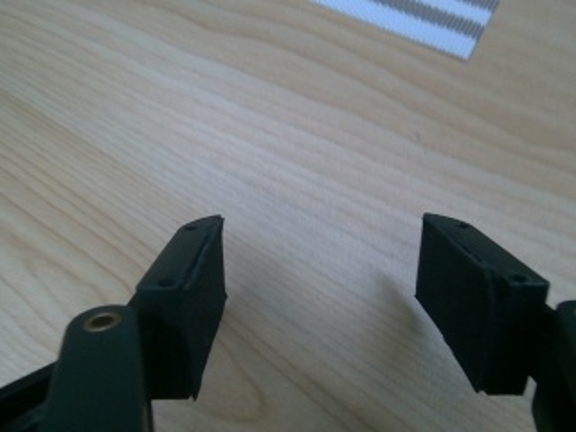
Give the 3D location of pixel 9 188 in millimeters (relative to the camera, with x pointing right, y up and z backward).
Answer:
(-93, 9, -131)

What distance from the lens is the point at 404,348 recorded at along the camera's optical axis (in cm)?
11.9

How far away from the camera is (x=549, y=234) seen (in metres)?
0.130

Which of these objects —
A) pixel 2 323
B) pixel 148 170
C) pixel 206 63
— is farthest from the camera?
pixel 206 63

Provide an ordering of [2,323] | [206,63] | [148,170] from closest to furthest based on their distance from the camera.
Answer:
[2,323] < [148,170] < [206,63]

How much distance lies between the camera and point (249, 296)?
124 mm

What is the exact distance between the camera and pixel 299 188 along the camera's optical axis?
0.135 metres

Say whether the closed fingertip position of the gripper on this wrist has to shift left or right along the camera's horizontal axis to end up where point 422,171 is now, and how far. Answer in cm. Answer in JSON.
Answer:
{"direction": "right", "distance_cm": 3.8}

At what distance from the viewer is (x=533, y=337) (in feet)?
0.225

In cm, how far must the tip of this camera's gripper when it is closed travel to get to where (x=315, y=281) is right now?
2.0

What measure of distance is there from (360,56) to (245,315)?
115 mm

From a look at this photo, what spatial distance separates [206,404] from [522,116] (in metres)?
0.154

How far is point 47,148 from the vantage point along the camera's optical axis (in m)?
0.138

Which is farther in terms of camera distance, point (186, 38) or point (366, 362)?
point (186, 38)

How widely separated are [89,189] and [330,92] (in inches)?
3.73

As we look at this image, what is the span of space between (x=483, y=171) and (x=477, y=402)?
0.076 metres

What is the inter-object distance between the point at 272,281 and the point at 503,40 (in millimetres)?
148

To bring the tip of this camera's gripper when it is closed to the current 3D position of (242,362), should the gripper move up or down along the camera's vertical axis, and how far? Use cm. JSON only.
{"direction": "down", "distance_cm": 3.7}

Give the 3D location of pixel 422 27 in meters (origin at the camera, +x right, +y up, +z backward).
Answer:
(0.059, 0.083, -0.172)

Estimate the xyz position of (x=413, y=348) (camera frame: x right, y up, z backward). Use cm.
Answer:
(3.8, -4.0, -11.9)

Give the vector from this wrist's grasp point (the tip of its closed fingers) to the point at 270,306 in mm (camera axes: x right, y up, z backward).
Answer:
(-15, -22, -10)

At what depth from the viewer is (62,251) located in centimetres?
12.2

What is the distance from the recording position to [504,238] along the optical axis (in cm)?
13.1

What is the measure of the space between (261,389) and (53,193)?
9.3 cm

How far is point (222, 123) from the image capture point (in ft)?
0.476

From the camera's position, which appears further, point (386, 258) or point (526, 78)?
point (526, 78)

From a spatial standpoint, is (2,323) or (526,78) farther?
(526,78)
